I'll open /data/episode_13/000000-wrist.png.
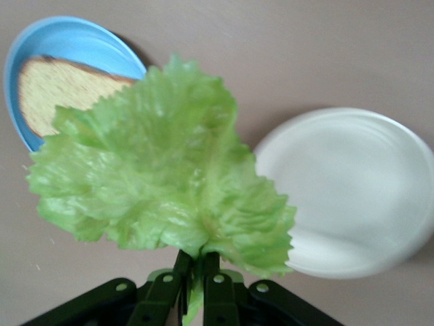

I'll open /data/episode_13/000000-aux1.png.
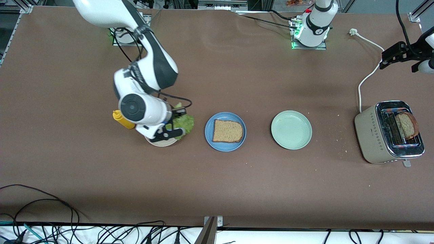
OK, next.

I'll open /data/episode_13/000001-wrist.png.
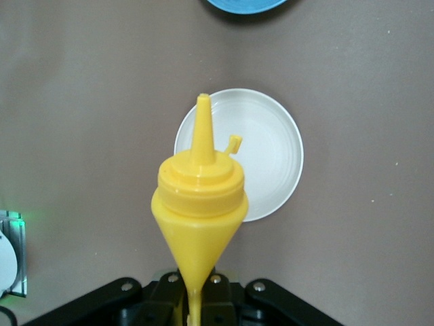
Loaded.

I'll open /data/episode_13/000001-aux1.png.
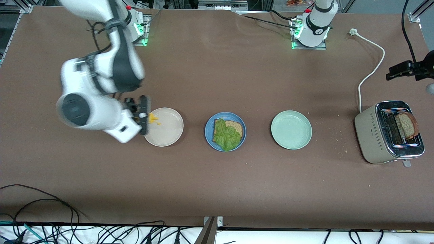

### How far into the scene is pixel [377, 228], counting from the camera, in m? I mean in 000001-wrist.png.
The distance between the lens and pixel [377, 228] is 0.37m.

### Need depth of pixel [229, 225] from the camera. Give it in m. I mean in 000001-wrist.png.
The z-distance from the camera to pixel [229, 225] is 0.11m.

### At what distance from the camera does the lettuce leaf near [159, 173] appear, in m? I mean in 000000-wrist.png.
Measured from the camera, the lettuce leaf near [159, 173] is 0.12m away.

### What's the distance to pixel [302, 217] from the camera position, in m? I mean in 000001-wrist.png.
From the lens, pixel [302, 217] is about 0.40m away.

